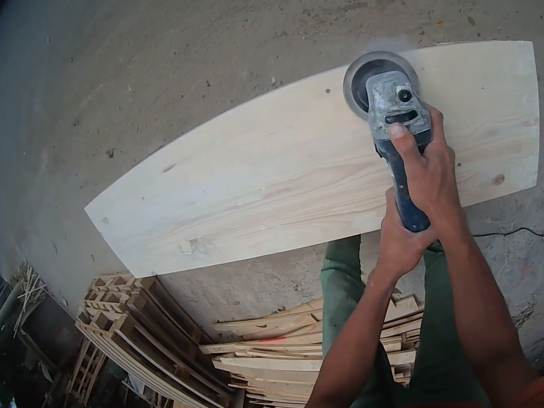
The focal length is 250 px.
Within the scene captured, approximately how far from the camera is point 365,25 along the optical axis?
1.993 ft

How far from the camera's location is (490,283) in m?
0.207

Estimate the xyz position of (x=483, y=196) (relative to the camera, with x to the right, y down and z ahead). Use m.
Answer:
(0.396, -0.017, 0.353)

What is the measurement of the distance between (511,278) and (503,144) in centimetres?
125.9

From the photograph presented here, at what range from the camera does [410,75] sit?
0.925ft

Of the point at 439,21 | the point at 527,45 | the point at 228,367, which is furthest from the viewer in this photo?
the point at 228,367

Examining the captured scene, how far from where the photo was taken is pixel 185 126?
3.112 ft

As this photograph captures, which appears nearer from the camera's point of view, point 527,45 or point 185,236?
point 527,45

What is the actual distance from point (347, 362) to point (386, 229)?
0.215 m

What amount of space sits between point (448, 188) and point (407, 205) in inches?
2.88

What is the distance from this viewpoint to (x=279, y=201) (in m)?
0.465

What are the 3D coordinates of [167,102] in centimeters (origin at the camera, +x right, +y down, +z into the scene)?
(-44.7, -40.4, 90.5)

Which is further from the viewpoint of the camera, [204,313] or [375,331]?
[204,313]

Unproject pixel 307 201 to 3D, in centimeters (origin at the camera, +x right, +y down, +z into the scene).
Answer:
(6.4, -0.5, 45.0)

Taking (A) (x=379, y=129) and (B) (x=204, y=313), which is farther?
(B) (x=204, y=313)

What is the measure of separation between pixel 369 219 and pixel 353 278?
204 mm

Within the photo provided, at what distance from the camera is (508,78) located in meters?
0.229

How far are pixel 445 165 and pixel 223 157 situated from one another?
0.357 metres

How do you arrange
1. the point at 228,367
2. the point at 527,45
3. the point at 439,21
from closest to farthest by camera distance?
the point at 527,45, the point at 439,21, the point at 228,367

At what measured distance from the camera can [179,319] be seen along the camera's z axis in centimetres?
157.9

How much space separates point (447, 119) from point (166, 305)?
1789mm

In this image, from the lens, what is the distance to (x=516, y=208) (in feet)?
2.402

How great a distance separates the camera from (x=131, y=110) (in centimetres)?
97.0
